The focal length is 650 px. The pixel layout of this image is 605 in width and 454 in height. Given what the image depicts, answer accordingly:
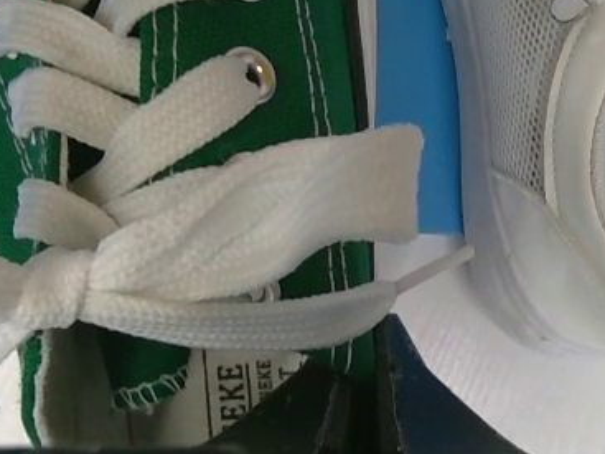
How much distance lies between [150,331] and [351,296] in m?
0.030

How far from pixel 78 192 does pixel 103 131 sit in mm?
10

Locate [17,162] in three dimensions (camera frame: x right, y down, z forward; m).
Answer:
(-0.047, -0.011, 0.112)

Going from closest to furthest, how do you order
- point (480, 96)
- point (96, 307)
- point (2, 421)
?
point (96, 307) < point (480, 96) < point (2, 421)

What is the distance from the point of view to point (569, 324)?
184 millimetres

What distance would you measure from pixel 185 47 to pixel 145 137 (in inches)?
0.60

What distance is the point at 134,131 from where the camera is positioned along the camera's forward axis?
0.100 m

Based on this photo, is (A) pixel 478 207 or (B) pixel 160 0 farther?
(A) pixel 478 207

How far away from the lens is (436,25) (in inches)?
8.86

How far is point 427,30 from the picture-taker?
225mm

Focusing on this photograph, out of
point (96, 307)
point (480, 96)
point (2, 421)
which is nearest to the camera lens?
point (96, 307)

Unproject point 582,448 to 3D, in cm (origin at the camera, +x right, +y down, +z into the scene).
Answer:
(10.6, 8.4, 23.4)

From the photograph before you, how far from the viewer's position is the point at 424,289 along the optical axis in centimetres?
23.3

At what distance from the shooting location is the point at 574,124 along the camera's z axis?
6.18 inches

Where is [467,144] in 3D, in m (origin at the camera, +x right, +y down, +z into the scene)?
(0.054, -0.027, 0.208)

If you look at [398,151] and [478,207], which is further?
[478,207]

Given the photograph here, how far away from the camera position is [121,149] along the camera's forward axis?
0.330 ft

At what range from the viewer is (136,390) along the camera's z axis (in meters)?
0.112

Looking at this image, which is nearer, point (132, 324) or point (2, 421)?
point (132, 324)

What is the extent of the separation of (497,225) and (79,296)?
0.430 feet

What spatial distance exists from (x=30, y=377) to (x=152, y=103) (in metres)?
0.046

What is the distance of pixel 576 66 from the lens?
15.6cm
